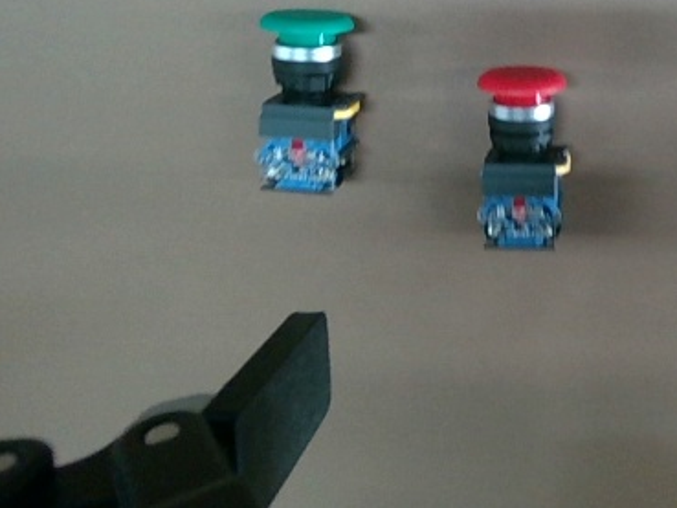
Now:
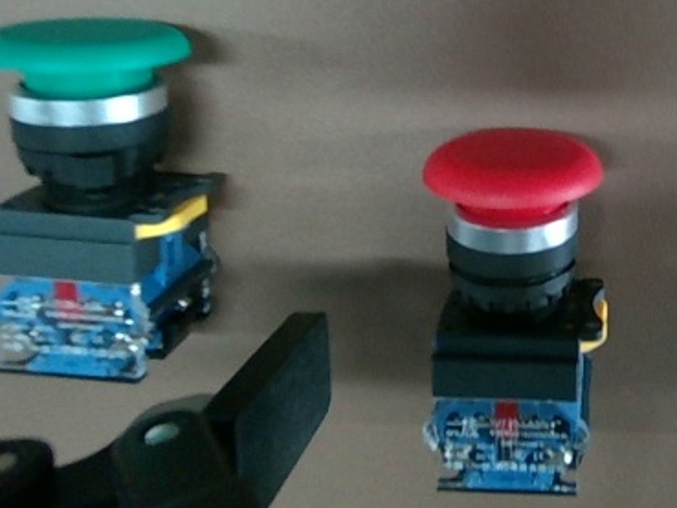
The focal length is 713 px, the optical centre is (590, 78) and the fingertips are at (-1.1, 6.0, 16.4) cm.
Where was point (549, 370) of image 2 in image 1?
[540, 181]
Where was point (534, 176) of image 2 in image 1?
[532, 81]
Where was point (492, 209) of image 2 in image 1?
[511, 97]
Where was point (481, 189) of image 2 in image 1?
[506, 87]
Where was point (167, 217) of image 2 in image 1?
[347, 108]
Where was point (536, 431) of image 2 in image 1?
[534, 214]
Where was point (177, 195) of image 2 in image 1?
[346, 100]
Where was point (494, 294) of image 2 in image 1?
[512, 142]
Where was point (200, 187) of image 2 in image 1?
[355, 98]
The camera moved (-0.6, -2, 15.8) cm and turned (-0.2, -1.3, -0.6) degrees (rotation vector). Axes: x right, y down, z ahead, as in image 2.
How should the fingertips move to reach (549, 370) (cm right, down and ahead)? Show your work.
In image 1: (540, 181)
Lens distortion: small
Corrected for the turn = (540, 181) rotated by (0.2, 1.3, 0.6) degrees = (555, 178)
Disparity in y = 178 - 370 = -192 px
Pixels from centre = 178 - 78 = 100 px
Depth = (focal length * move down - pixels from centre * move ahead) / disparity = (713 * (-2) - 100 * 15.8) / (-192) = (-1426 - 1580) / (-192) = -3006 / (-192) = 15.7 cm
Right of the camera = (x - centre x) * depth / focal length = (549 - 590) * 15.7 / 713 = -0.9 cm
Down from the camera = (y - centre y) * depth / focal length = (370 - 78) * 15.7 / 713 = 6.4 cm
From the fingertips = (right, down, depth) - fingertips = (-0.9, 6.4, 15.7) - (-1.1, 6.0, 16.4) = (0.2, 0.4, -0.7) cm
Between the fingers? yes
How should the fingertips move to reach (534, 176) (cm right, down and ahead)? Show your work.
In image 1: (532, 81)
Lens distortion: small
Corrected for the turn = (532, 81) rotated by (0.2, 1.3, 0.6) degrees = (548, 78)
Disparity in y = 78 - 176 = -98 px
Pixels from centre = 78 - 78 = 0 px
Depth = (focal length * move down - pixels from centre * move ahead) / disparity = (713 * (-2) - 0 * 15.8) / (-98) = (-1426 - 0) / (-98) = -1426 / (-98) = 14.6 cm
Right of the camera = (x - centre x) * depth / focal length = (534 - 590) * 14.6 / 713 = -1.1 cm
Down from the camera = (y - centre y) * depth / focal length = (176 - 78) * 14.6 / 713 = 2.0 cm
From the fingertips = (right, down, depth) - fingertips = (-1.1, 2.0, 14.6) - (-1.1, 6.0, 16.4) = (0.0, -4.0, -1.8) cm
Between the fingers? no
